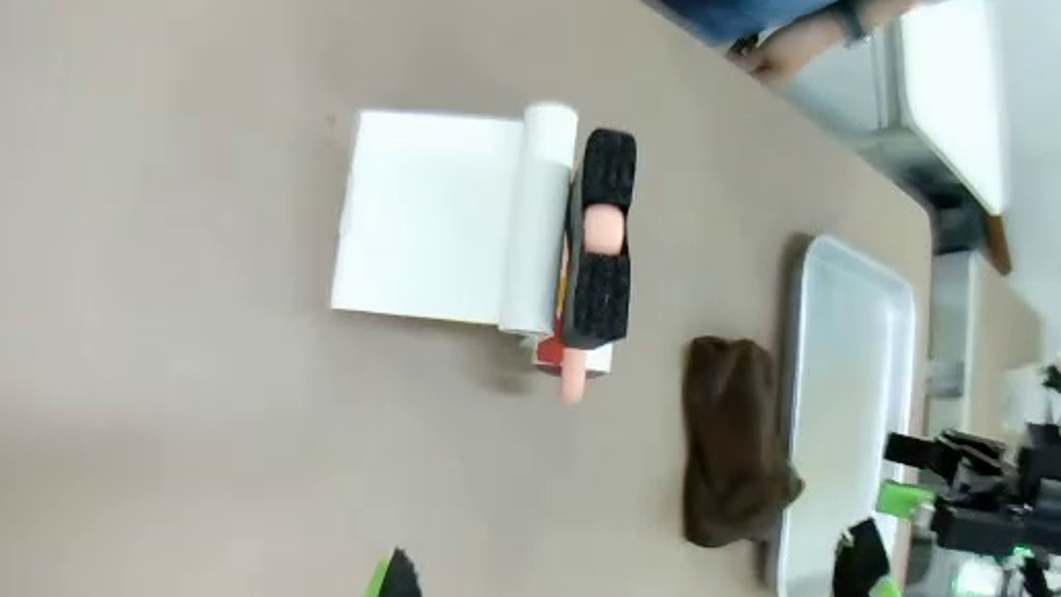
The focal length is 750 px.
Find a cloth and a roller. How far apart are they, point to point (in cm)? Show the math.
Cloth: pixel (732, 468), depth ≈ 55.3 cm
Roller: pixel (573, 258), depth ≈ 28.8 cm
Offset in the image plane ≈ 18.5 cm
Depth offset = 55.3 - 28.8 = 26.5 cm
Straight-line distance = √(offset in the image plane² + depth offset²) = √(18.5² + 26.5²) = 32.3 cm
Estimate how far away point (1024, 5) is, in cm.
219.4
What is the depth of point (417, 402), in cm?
39.4
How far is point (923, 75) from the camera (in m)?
1.01
